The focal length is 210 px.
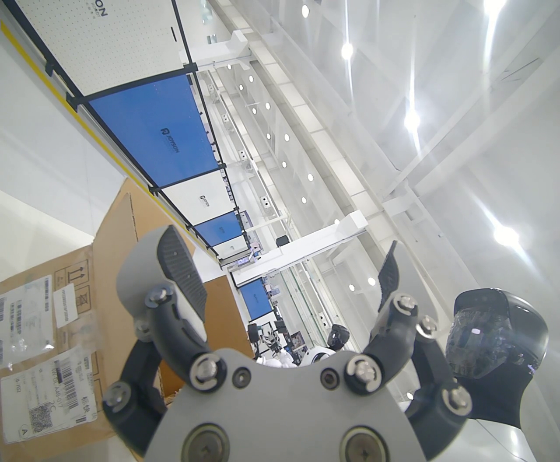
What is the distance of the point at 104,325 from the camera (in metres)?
0.232

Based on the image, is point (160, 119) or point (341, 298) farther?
point (341, 298)

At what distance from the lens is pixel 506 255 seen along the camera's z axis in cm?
335.9

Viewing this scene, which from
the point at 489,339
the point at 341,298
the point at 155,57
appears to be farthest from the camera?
the point at 341,298

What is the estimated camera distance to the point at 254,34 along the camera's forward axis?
6459mm

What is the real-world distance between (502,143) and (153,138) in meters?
4.843

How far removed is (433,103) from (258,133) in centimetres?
565.2

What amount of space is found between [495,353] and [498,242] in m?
4.491

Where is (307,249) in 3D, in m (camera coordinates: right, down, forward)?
(0.648, 0.551, 6.200)

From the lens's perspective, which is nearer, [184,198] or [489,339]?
[489,339]

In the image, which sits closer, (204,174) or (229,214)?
(204,174)

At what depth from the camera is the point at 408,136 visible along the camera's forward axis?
4132mm

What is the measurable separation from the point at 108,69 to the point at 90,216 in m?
1.299

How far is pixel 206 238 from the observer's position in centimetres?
480.0

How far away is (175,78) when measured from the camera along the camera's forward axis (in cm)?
195.7

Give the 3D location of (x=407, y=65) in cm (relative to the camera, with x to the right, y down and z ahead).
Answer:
(221.0, -302.1, 359.5)

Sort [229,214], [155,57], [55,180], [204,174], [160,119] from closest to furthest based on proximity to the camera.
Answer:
1. [55,180]
2. [155,57]
3. [160,119]
4. [204,174]
5. [229,214]

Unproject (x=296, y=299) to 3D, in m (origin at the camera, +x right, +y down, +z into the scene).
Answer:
(0.379, 2.276, 6.966)

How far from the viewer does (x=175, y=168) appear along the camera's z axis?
2.868 metres

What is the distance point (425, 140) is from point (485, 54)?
1565 mm

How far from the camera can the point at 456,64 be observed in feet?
9.749

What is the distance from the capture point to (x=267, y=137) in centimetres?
762.1

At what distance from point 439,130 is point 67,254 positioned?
493.1 centimetres
